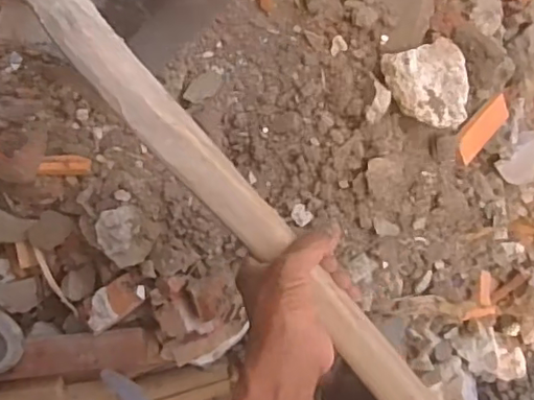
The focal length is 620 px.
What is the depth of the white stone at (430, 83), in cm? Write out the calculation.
Endpoints: (439, 37), (439, 129)
True size ≈ 12.3 cm
Size in the image = 129 − 37 = 92 px
Distance = focal length × true size / size in the image = 620 × 12.3 / 92 = 82.9 cm
